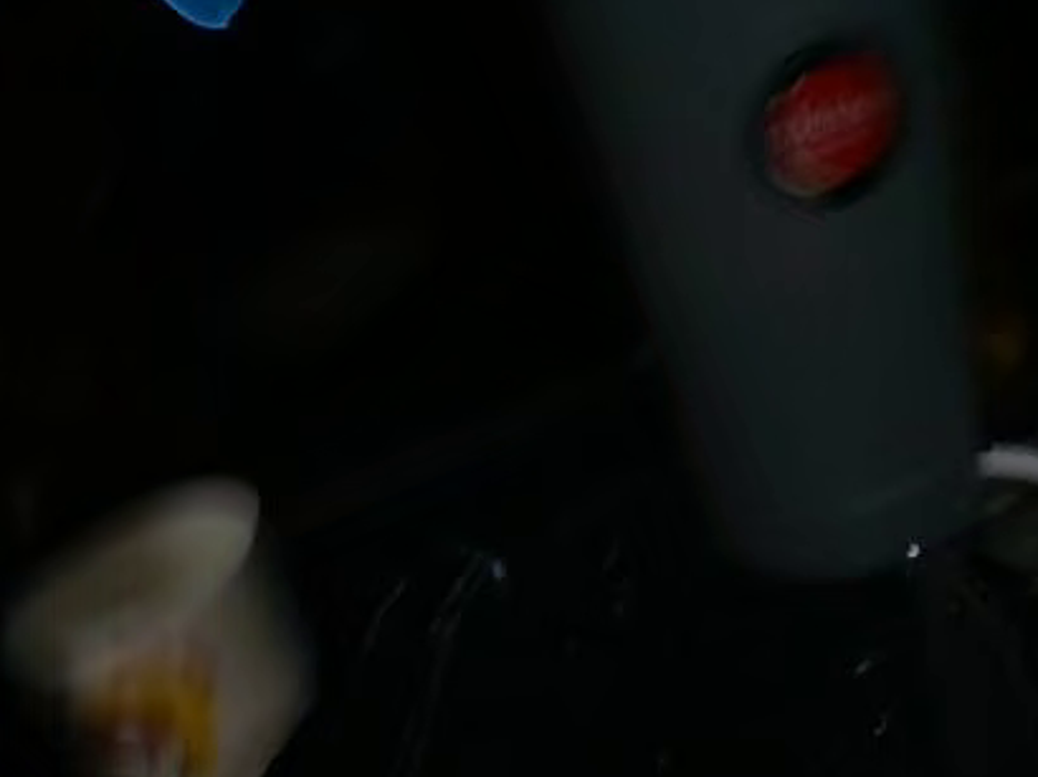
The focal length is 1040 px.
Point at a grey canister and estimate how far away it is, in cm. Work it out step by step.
Pixel: (801, 201)
Endpoints: (627, 242), (949, 154)
Span in pixels = √((949 − 627)² + (242 − 154)²) = 334 px
Physical span ≈ 10.3 cm
Distance from the camera = focal length × physical span / span in pixels = 1040 × 10.3 / 334 = 32.1 cm
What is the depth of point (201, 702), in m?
0.32
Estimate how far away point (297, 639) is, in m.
0.36
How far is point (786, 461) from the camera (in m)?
0.35
